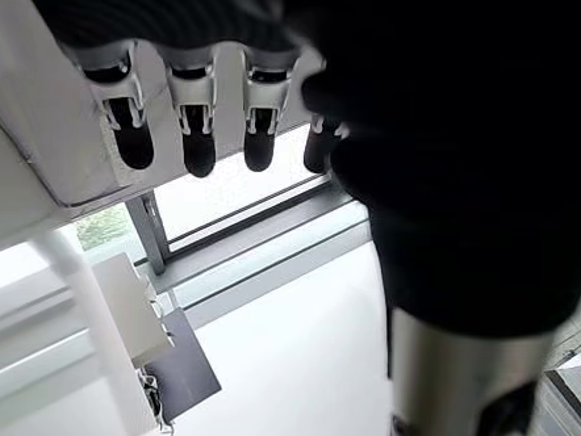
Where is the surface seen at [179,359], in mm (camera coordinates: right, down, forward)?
(-393, 494, 1376)

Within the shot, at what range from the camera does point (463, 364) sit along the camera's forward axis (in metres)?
0.064

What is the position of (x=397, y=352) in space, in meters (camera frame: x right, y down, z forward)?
(0.019, 0.024, 0.073)

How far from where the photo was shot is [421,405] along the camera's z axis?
0.071 metres

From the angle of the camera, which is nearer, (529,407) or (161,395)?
(529,407)

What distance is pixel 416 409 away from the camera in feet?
0.238

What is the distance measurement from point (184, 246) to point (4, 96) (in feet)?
5.519

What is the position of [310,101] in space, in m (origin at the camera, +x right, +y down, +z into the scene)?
(0.003, -0.018, 0.065)

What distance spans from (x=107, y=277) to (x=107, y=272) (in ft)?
0.046

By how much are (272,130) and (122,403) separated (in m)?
0.602

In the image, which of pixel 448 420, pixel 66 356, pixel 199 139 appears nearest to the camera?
pixel 448 420

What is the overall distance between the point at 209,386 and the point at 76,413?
3.337 feet

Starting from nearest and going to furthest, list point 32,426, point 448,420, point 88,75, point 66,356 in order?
point 448,420, point 88,75, point 32,426, point 66,356

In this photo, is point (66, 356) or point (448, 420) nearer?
point (448, 420)

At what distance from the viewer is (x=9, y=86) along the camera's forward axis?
0.604m

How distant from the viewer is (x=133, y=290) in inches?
40.64

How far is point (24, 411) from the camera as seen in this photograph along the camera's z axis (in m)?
0.270

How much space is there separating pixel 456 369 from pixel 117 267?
1092mm

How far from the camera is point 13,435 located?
0.240m

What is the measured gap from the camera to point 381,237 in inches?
2.45

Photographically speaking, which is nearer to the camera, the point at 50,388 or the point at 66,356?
the point at 50,388

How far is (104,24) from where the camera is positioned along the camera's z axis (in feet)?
0.248

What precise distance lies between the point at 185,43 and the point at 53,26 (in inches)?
1.06
